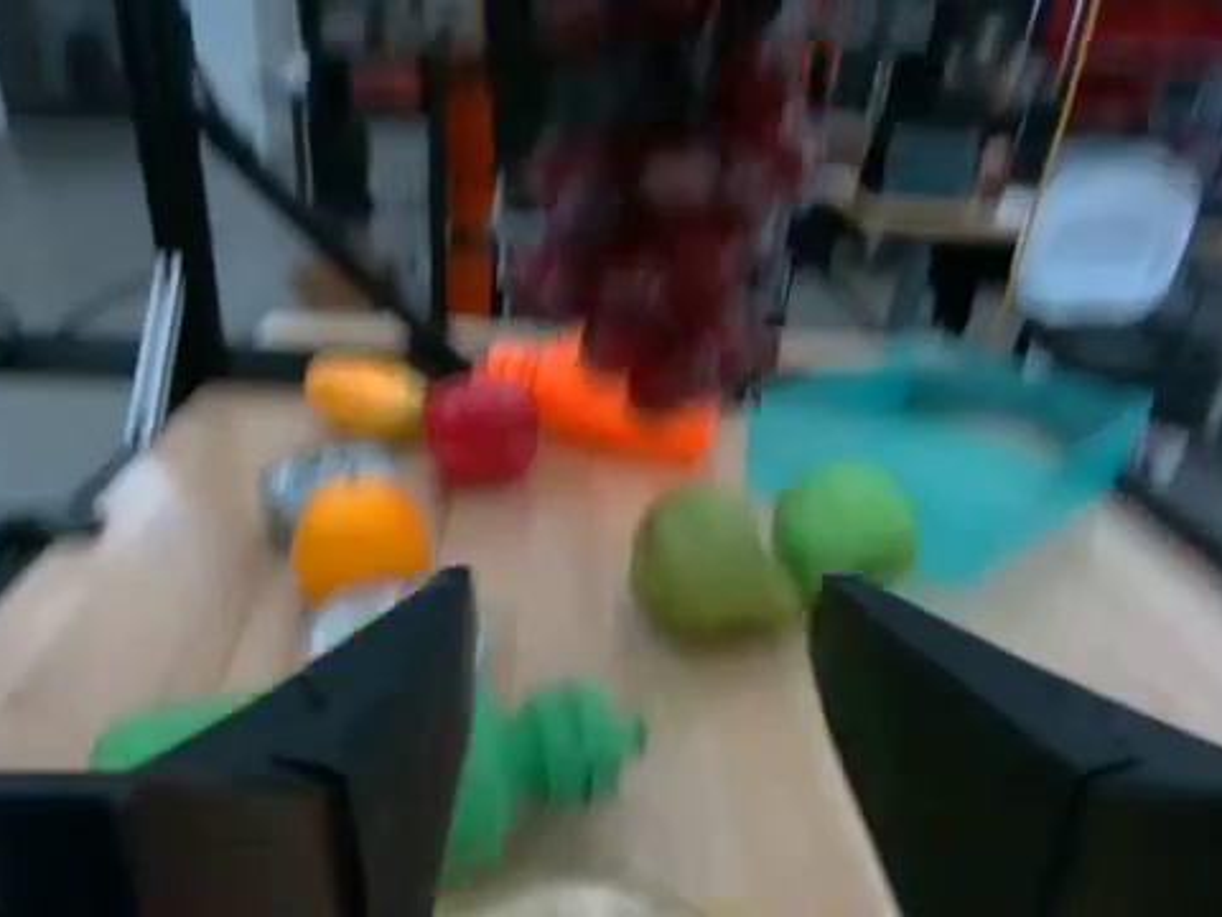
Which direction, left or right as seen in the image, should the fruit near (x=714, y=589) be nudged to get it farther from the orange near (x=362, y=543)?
right
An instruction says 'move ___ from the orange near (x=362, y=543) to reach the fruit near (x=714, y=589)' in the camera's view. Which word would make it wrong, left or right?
left
